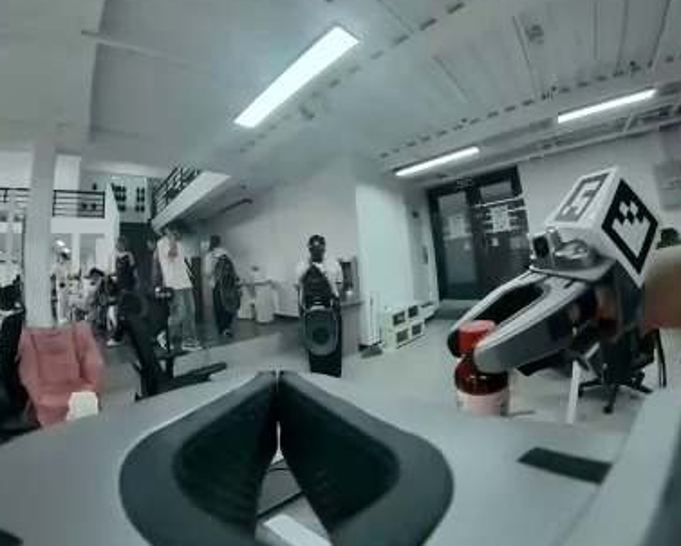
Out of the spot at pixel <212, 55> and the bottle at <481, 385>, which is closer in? Between the spot at pixel <212, 55> and the bottle at <481, 385>, the lens is nearest to the bottle at <481, 385>.
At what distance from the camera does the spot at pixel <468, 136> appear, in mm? Relative to the camera, the spot at pixel <468, 136> sits at a depth of 3463 mm.
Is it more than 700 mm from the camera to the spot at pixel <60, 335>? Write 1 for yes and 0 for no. 1
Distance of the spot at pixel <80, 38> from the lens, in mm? From the lens, the spot at pixel <80, 38> is about 759 mm away.
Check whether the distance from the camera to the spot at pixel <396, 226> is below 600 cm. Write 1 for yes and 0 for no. 1
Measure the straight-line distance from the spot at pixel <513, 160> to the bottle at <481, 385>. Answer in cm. The direct distance between the spot at pixel <513, 160> and the bottle at <481, 385> works out to 542.2 cm.
